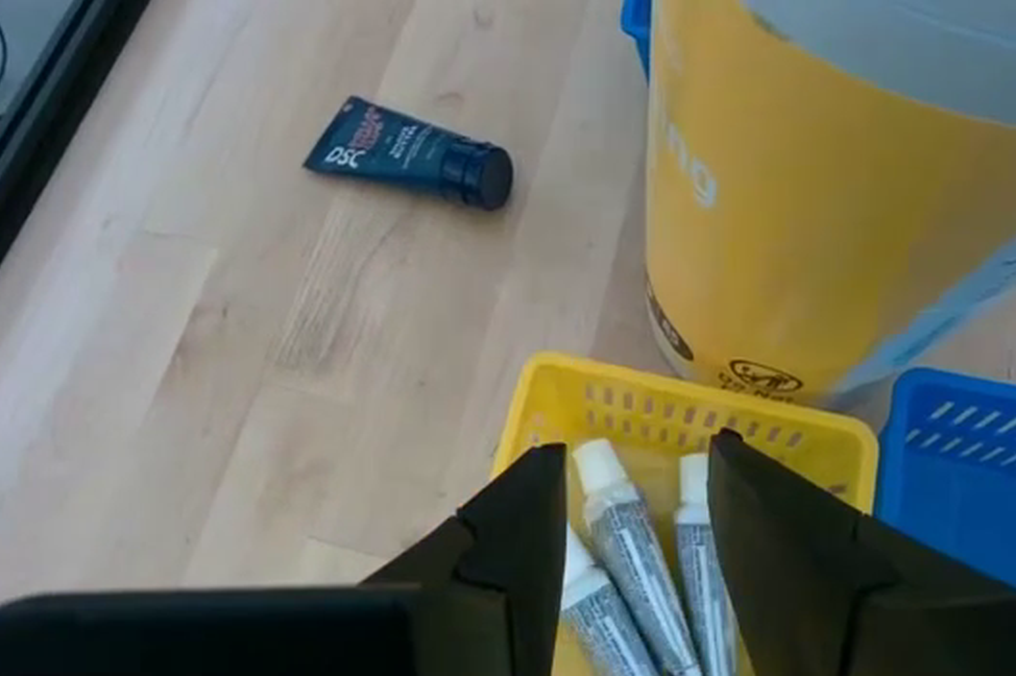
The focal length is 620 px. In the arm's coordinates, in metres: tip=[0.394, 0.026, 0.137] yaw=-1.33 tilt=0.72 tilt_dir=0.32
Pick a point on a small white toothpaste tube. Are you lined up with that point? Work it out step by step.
Small white toothpaste tube: pixel (615, 507)
Spot straight below the gripper: (628, 522)
Gap right in the picture ≈ -0.004 m
Gap up in the picture ≈ 0.005 m
Picture right, in the arm's axes = (cos(yaw), sin(yaw)) = (cos(-1.33), sin(-1.33)) = (0.238, -0.971)
Picture up, in the arm's axes = (-sin(yaw), cos(yaw)) = (0.971, 0.238)
Move = gap right * picture right + gap up * picture up = -0.004 * (0.238, -0.971) + 0.005 * (0.971, 0.238) = (0.004, 0.005) m
Goal = tip + move = (0.394, 0.026) + (0.004, 0.005) = (0.398, 0.031) m
Length of the move = sqrt(0.004^2 + 0.005^2) = 0.006 m
Lined up (within 0.02 m)? 0.006 < 0.02, so yes
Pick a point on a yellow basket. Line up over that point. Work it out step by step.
Yellow basket: pixel (584, 400)
Spot straight below the gripper: (628, 522)
Gap right in the picture ≈ -0.014 m
Gap up in the picture ≈ 0.040 m
Picture right, in the arm's axes = (cos(yaw), sin(yaw)) = (cos(-1.33), sin(-1.33)) = (0.238, -0.971)
Picture up, in the arm's axes = (-sin(yaw), cos(yaw)) = (0.971, 0.238)
Move = gap right * picture right + gap up * picture up = -0.014 * (0.238, -0.971) + 0.040 * (0.971, 0.238) = (0.036, 0.023) m
Goal = tip + move = (0.394, 0.026) + (0.036, 0.023) = (0.430, 0.049) m
Length of the move = sqrt(0.036^2 + 0.023^2) = 0.043 m
Lined up before moving (within 0.02 m)? 0.043 >= 0.02, so no
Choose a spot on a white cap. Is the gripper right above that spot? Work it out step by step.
White cap: pixel (602, 473)
Spot straight below the gripper: (628, 522)
Gap right in the picture ≈ -0.009 m
Gap up in the picture ≈ 0.018 m
Picture right, in the arm's axes = (cos(yaw), sin(yaw)) = (cos(-1.33), sin(-1.33)) = (0.238, -0.971)
Picture up, in the arm's axes = (-sin(yaw), cos(yaw)) = (0.971, 0.238)
Move = gap right * picture right + gap up * picture up = -0.009 * (0.238, -0.971) + 0.018 * (0.971, 0.238) = (0.015, 0.013) m
Goal = tip + move = (0.394, 0.026) + (0.015, 0.013) = (0.409, 0.039) m
Length of the move = sqrt(0.015^2 + 0.013^2) = 0.01985 m
Lined up (within 0.02 m)? 0.01985 < 0.02, so yes
